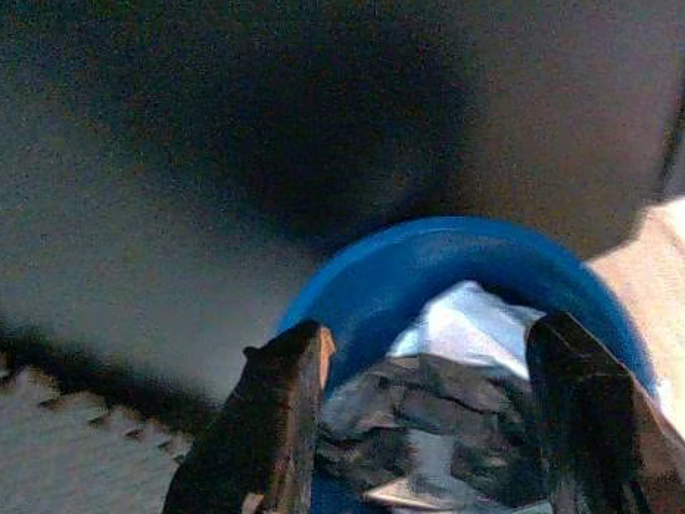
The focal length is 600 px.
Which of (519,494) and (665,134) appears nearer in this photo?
(519,494)

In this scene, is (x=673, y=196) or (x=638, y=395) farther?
(x=673, y=196)

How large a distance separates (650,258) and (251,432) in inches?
26.85

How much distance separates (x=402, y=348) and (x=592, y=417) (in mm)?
415

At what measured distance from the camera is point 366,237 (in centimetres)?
47.5

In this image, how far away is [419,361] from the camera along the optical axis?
0.464m

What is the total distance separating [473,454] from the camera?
0.442 m

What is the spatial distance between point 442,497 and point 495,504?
1.57 inches

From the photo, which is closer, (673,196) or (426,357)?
(426,357)

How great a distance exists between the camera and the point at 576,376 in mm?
79

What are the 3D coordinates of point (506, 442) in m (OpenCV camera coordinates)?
(0.121, 0.138, 0.435)

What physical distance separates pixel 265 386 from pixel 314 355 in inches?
0.59

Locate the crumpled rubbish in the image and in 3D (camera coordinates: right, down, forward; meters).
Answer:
(451, 438), at (0.083, 0.137, 0.447)

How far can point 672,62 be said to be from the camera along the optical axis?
0.425 metres

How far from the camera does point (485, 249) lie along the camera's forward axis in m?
0.457

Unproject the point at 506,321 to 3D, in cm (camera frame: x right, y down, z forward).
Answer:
(13.2, 5.2, 47.5)

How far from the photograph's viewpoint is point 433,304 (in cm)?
48.8

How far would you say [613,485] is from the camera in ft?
0.217
